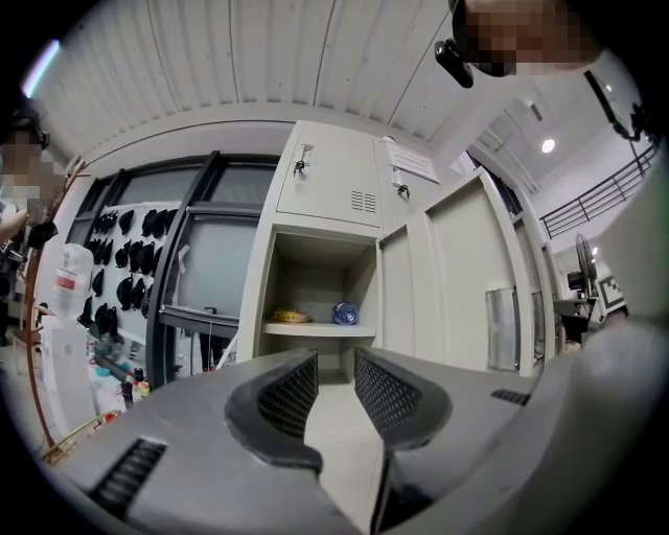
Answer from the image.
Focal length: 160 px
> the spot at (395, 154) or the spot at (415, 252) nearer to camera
the spot at (415, 252)
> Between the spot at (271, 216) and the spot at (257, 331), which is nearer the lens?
the spot at (257, 331)
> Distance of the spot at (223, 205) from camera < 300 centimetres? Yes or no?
yes
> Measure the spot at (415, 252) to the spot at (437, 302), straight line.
9 centimetres
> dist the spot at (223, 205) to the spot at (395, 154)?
121 centimetres
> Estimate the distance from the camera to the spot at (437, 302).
20 centimetres
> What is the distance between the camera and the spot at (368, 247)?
42 centimetres
